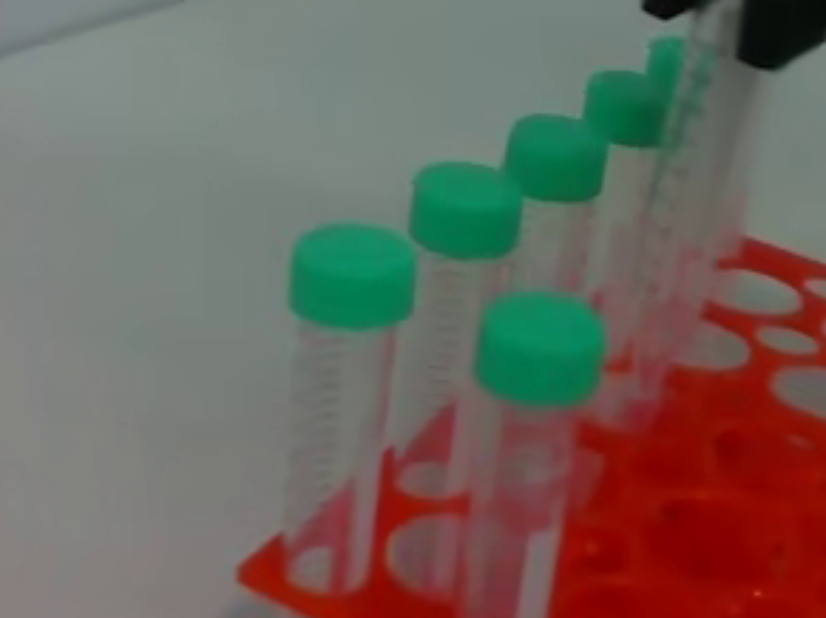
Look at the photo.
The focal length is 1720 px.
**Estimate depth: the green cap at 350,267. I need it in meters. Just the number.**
0.287

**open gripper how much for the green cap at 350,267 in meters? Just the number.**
0.021

